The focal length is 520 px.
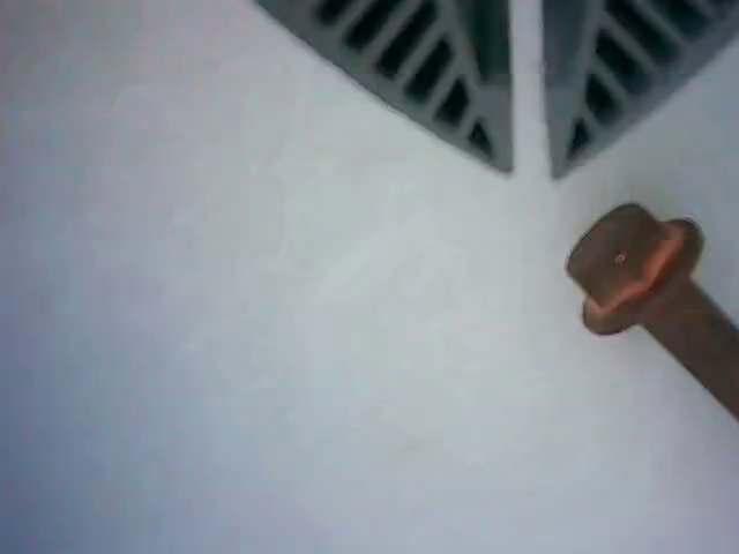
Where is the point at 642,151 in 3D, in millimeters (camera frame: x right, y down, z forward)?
(102, -42, 189)

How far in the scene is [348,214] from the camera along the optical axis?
0.176 meters

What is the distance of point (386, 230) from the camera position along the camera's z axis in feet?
0.576

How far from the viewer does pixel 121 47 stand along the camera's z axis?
0.622 ft

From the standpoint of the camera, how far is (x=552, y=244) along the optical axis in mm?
177

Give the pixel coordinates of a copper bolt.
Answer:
(647,299)

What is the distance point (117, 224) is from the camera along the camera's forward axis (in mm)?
171

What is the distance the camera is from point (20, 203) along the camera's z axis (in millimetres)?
171

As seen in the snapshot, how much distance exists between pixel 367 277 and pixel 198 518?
0.086 m

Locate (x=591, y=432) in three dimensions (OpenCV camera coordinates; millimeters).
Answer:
(71, 49, 161)

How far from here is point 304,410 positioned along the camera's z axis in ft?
0.518

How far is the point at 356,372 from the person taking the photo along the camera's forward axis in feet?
0.531

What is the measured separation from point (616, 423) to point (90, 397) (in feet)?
0.519

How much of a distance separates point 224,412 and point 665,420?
0.135 m
